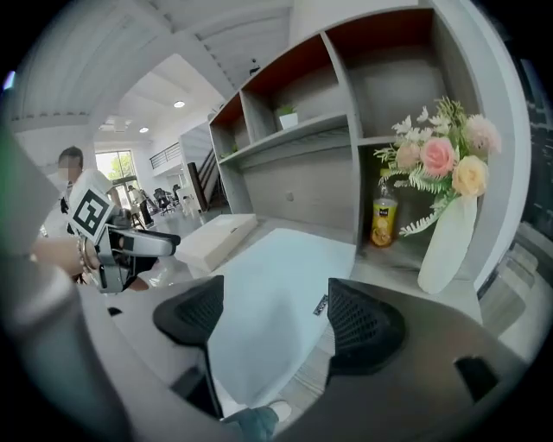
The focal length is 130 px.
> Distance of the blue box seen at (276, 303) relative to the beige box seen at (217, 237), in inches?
Looks like 13.7 in.
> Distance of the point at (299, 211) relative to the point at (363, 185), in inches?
Looks like 12.4 in.
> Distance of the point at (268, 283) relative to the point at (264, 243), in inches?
Looks like 5.5 in.
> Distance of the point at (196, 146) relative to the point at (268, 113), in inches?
Looks like 149.5 in.
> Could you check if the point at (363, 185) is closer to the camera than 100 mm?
no
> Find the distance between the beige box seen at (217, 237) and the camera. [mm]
That's 442 mm.
